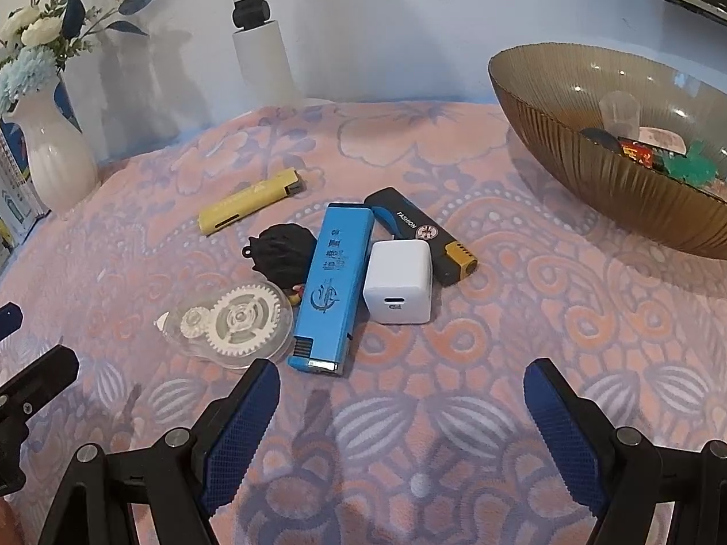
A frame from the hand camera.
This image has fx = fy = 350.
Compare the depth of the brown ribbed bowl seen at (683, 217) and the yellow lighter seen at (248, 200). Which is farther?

The yellow lighter.

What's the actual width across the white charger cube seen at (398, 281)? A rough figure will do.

~1 in.

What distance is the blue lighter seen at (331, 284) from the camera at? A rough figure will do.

~6 in.

